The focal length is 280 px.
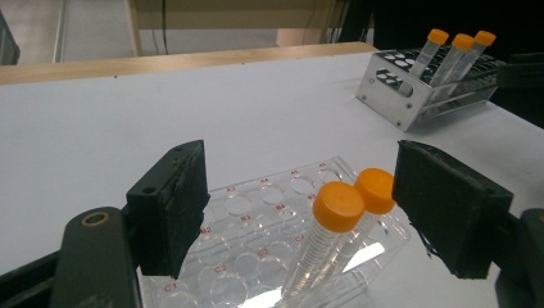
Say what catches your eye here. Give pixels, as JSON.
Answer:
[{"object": "clear plastic rack", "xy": [257, 256]}]

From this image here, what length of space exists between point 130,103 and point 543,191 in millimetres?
525

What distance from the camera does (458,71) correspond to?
38.1 centimetres

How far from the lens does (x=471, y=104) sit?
471 millimetres

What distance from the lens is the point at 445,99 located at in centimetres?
39.7

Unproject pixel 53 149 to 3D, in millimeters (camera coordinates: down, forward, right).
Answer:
(-5, 277, -219)

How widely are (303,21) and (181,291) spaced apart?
182.5cm

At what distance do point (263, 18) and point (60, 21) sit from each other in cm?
170.9

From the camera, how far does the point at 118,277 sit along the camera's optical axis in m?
0.047

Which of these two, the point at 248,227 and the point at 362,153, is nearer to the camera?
the point at 248,227

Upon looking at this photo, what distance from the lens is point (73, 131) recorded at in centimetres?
30.0

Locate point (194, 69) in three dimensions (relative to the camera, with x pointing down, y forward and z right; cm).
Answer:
(-13.3, 43.9, -12.2)

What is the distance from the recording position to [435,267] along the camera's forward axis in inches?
9.48

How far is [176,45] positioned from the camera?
2.112 m

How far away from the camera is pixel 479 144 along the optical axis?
400 millimetres

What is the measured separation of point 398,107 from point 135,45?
59.50 inches

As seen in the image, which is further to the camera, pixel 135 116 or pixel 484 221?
pixel 135 116

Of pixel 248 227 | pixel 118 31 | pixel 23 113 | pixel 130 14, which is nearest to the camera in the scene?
pixel 248 227
